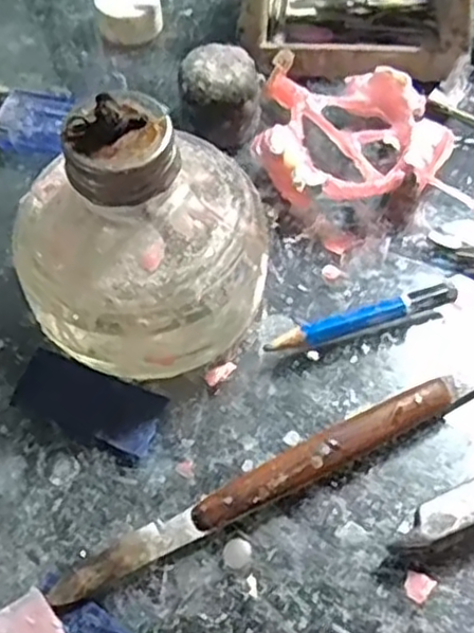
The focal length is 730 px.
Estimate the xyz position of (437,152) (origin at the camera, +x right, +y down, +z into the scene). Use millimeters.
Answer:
(75, -61, 268)

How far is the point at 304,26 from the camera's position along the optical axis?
31.7 cm

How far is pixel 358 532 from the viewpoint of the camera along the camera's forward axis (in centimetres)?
20.7

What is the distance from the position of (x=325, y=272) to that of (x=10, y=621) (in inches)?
5.66

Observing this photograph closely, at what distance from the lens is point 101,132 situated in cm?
18.8

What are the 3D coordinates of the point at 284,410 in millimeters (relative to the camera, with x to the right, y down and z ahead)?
(15, 30, 231)

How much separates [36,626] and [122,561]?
0.03 meters

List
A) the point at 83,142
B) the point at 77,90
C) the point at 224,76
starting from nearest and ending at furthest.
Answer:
1. the point at 83,142
2. the point at 224,76
3. the point at 77,90

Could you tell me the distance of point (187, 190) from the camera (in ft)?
0.69

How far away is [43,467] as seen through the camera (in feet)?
0.72

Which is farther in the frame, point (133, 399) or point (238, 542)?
point (133, 399)

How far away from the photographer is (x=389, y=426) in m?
0.22

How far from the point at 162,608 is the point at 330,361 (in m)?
0.09

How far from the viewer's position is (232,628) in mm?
199

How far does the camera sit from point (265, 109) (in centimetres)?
30.1

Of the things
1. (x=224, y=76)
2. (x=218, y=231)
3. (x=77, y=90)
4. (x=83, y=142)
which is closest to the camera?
(x=83, y=142)

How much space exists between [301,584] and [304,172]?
0.14m

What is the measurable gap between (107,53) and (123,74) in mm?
16

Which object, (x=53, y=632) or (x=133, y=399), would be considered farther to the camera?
(x=133, y=399)

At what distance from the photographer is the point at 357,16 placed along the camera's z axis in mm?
320

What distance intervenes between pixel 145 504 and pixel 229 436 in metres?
0.03

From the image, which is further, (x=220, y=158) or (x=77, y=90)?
(x=77, y=90)

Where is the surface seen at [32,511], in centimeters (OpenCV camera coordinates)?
(-5.9, 5.6, 21.4)
